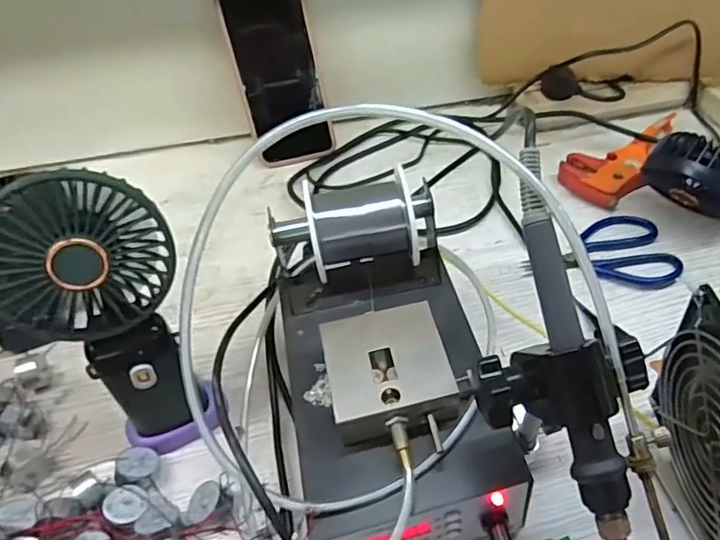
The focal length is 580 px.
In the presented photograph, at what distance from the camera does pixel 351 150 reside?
610 mm

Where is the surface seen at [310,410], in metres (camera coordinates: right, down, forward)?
(-0.025, 0.077, 0.323)

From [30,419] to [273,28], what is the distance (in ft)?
1.801

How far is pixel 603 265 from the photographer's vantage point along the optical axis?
1.475 feet

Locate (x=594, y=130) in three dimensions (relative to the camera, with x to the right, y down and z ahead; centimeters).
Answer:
(24.7, -14.8, 57.7)

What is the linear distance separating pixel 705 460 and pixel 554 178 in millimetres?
322

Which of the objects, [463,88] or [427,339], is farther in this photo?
[463,88]

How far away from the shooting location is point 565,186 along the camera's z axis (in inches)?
20.76

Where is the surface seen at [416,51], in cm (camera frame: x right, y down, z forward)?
(6.8, -24.9, 65.5)

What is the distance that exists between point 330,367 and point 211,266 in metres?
0.242

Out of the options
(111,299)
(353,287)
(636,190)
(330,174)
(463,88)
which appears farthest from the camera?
(463,88)

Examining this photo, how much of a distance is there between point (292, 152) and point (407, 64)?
0.590ft

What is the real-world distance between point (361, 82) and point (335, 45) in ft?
0.162

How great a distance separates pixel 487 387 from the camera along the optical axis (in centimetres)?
24.4

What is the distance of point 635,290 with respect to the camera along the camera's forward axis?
434 mm

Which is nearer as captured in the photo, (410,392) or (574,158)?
(410,392)

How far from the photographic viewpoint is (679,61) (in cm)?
56.3

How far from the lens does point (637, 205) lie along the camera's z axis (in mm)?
505

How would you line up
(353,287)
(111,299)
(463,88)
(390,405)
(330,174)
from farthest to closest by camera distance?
(463,88), (330,174), (353,287), (111,299), (390,405)

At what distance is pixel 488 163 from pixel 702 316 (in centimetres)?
32.0

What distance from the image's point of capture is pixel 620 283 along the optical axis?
43.9 centimetres

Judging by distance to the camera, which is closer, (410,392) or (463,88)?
(410,392)

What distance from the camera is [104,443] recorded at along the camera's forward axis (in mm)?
407
